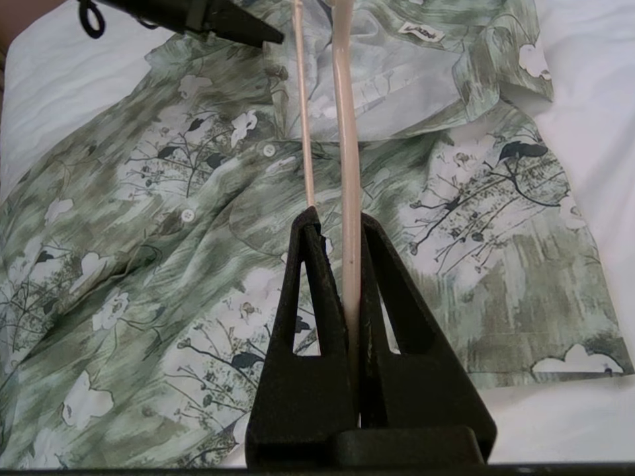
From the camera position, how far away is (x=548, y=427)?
0.824 ft

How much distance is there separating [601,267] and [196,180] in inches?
14.35

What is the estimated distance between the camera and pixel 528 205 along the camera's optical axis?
308 mm

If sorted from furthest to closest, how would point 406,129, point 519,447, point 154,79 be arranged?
point 154,79 > point 406,129 > point 519,447

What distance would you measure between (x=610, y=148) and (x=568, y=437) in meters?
0.210

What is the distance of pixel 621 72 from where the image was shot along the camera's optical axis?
1.152 ft

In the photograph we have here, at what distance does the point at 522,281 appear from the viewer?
11.22 inches

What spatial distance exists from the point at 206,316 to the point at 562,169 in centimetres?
29.0

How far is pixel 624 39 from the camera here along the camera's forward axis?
0.366m

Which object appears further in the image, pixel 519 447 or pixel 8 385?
pixel 8 385

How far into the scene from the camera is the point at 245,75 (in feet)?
1.684

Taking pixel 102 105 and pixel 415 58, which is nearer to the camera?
pixel 415 58

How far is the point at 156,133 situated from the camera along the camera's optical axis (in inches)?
19.46

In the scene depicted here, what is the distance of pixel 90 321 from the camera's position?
39.5cm

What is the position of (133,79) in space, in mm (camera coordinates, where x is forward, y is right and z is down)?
(582, -256, -219)

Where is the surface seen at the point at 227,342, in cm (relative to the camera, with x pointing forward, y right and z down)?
(33.6, -7.1, 8.3)

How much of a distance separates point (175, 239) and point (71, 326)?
13.4cm

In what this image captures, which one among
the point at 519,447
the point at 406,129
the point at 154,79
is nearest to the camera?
the point at 519,447

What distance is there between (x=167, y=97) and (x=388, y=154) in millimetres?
304

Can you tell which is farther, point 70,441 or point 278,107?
point 278,107

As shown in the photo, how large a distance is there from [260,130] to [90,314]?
0.244m

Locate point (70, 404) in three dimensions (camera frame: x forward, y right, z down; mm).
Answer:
(327, -194, 131)

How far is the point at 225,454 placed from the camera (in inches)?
11.30
